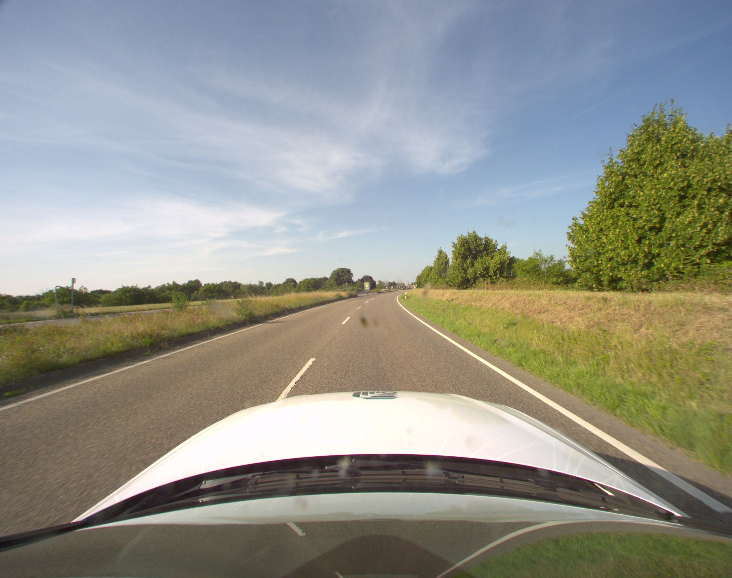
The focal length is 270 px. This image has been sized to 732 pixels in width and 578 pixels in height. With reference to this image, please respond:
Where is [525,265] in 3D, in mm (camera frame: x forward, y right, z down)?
(36716, 20758, -2909)

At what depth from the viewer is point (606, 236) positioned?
808 centimetres

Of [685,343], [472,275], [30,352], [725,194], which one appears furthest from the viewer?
[472,275]

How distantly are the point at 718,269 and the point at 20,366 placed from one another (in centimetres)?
1416

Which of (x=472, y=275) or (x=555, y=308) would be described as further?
(x=472, y=275)

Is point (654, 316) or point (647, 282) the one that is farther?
point (647, 282)

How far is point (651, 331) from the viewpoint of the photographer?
4458mm

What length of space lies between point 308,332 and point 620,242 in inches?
404

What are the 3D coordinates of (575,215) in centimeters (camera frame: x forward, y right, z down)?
(971, 723, -252)

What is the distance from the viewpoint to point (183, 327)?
29.2ft

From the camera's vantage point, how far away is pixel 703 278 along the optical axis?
6.37 meters

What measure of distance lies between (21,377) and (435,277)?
123 ft

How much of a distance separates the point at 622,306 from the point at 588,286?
447 centimetres

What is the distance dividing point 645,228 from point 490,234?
51.0 ft

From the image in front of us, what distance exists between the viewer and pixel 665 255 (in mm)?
7381

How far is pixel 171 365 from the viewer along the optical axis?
558 cm

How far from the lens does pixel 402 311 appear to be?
18199 mm

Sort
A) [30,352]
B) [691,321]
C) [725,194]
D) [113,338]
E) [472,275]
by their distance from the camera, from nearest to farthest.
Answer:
[691,321], [30,352], [113,338], [725,194], [472,275]

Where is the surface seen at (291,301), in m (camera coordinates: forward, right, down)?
(22.26, -6.52, 1.16)

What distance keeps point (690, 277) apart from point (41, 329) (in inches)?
635

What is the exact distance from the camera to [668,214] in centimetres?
741

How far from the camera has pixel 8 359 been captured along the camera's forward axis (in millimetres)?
4664

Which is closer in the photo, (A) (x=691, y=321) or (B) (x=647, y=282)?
(A) (x=691, y=321)
